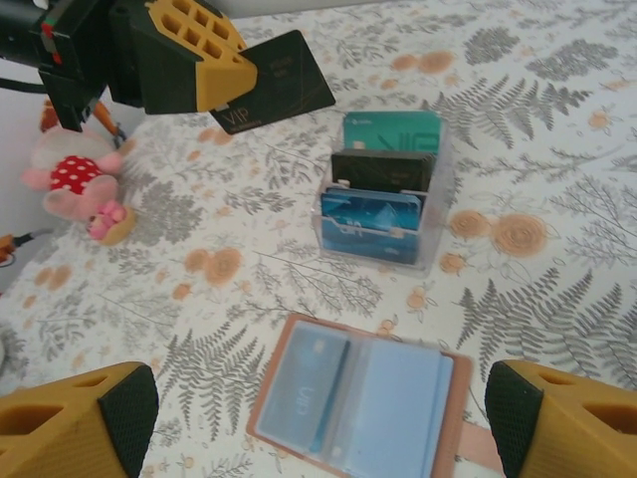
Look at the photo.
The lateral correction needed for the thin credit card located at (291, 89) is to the left.
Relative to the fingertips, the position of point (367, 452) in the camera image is lower.
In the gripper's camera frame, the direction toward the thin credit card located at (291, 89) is up.
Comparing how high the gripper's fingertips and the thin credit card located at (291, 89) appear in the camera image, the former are lower.
